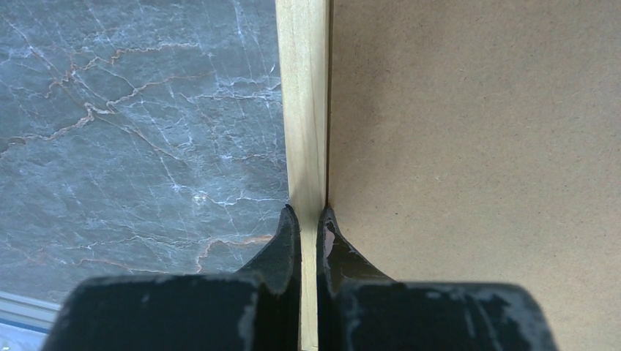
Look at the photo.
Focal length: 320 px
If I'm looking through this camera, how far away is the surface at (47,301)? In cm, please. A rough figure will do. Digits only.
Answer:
29
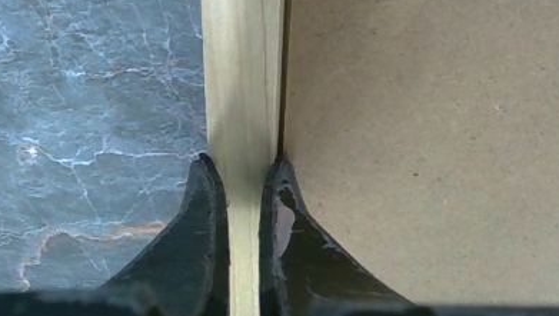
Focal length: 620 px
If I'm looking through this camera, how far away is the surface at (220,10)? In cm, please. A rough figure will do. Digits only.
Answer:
12
